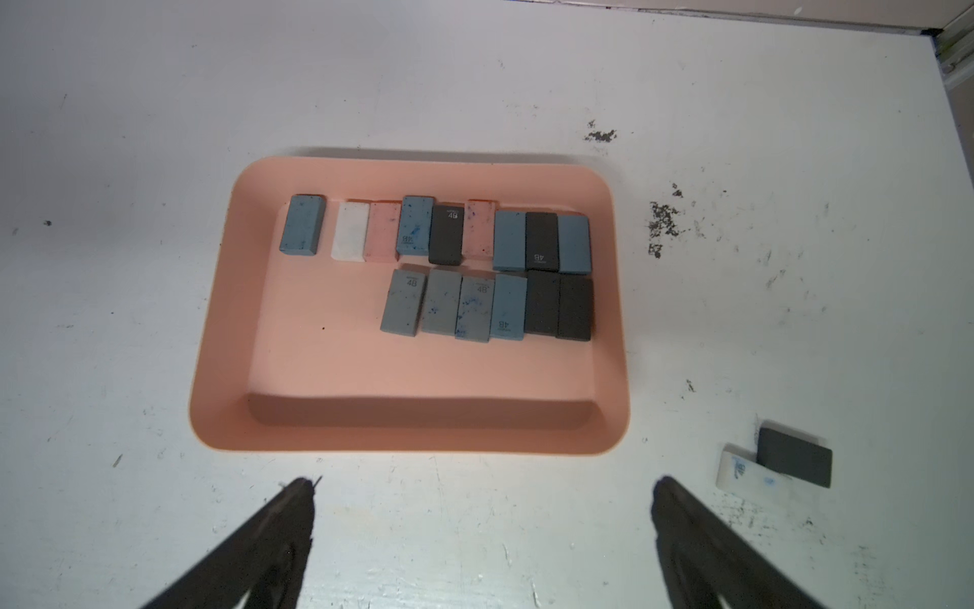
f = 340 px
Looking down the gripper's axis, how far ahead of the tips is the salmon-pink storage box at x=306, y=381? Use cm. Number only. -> 13.5
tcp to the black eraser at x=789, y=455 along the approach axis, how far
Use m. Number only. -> 0.108
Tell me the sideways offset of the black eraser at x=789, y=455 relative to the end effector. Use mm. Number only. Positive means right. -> 213
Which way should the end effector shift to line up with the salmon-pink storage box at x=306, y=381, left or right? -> left
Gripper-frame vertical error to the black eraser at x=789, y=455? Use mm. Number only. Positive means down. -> 109
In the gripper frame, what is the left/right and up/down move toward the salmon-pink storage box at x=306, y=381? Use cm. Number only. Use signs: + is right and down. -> -13.1, 7.2
